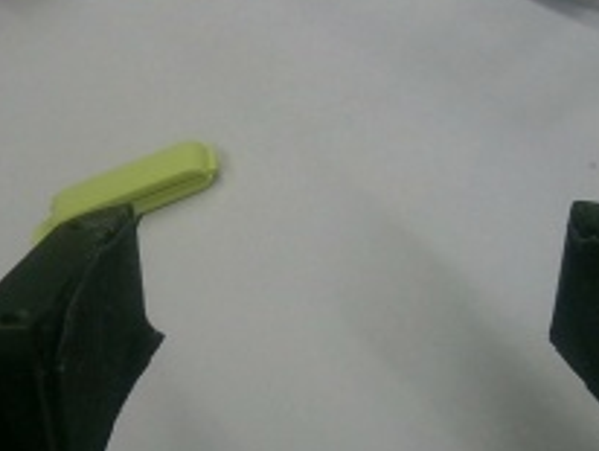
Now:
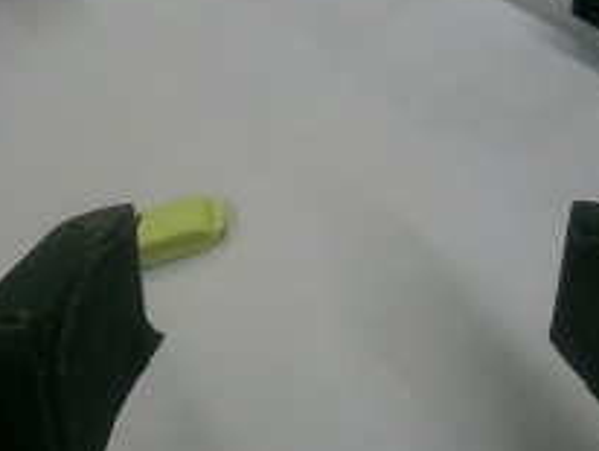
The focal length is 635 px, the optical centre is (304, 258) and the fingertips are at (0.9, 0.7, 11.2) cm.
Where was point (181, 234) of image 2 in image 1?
[178, 176]
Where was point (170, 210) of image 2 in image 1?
[164, 156]
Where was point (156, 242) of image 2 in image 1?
[153, 186]
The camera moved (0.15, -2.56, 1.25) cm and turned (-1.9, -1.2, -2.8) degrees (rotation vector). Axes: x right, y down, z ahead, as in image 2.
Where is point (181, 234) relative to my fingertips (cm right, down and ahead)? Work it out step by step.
Same point in image 1: (178, 176)
Lens distortion: small
Corrected for the turn = (178, 176) rotated by (1.9, 1.2, 2.8) degrees = (196, 149)
Disparity in y = 149 − 234 = -85 px
Pixels from centre = 149 − 258 = -109 px
Depth = (focal length × move down − pixels from centre × move ahead) ÷ disparity = (635 × (-2.56) − (-109) × 1.25) ÷ (-85) = (-1625.6 − (-136.25)) ÷ (-85) = -1489.35 ÷ (-85) = 17.5 cm
Right of the camera = (x − centre x) × depth ÷ focal length = (181 − 304) × 17.5 ÷ 635 = -3.4 cm
Down from the camera = (y − centre y) × depth ÷ focal length = (234 − 258) × 17.5 ÷ 635 = -0.7 cm
From the fingertips = (right, down, depth) − fingertips = (-3.4, -0.7, 17.5) − (0.9, 0.7, 11.2) = (-4.3, -1.4, 6.3) cm
Would closing now pinch that exact spot? no
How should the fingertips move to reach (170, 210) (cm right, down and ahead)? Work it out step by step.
Same point in image 1: (164, 156)
Lens distortion: small
Corrected for the turn = (164, 156) rotated by (1.9, 1.2, 2.8) degrees = (183, 128)
Disparity in y = 128 − 210 = -82 px
Pixels from centre = 128 − 258 = -130 px
Depth = (focal length × move down − pixels from centre × move ahead) ÷ disparity = (635 × (-2.56) − (-130) × 1.25) ÷ (-82) = (-1625.6 − (-162.5)) ÷ (-82) = -1463.1 ÷ (-82) = 17.8 cm
Right of the camera = (x − centre x) × depth ÷ focal length = (170 − 304) × 17.8 ÷ 635 = -3.8 cm
Down from the camera = (y − centre y) × depth ÷ focal length = (210 − 258) × 17.8 ÷ 635 = -1.3 cm
From the fingertips = (right, down, depth) − fingertips = (-3.8, -1.3, 17.8) − (0.9, 0.7, 11.2) = (-4.7, -2.0, 6.6) cm
Would closing now pinch that exact spot? no
